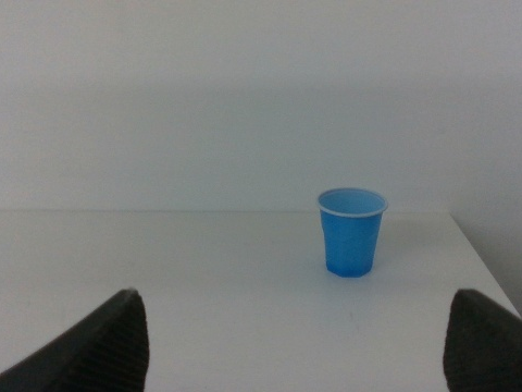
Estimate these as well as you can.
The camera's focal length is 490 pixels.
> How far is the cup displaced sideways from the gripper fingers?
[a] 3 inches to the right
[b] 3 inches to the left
a
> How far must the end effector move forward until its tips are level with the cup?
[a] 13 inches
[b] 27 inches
a
